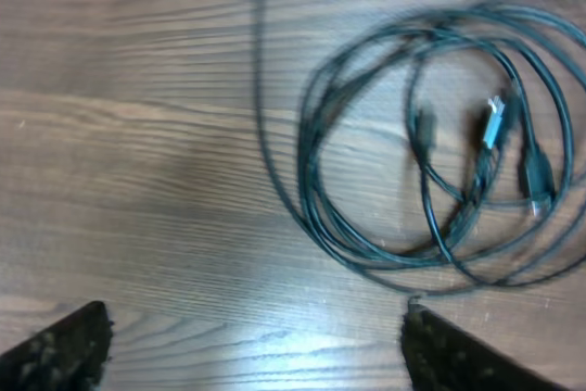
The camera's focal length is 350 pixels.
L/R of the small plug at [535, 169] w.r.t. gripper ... right
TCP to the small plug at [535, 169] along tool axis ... 146 mm
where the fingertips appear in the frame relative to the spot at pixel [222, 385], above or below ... above
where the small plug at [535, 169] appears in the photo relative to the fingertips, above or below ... above
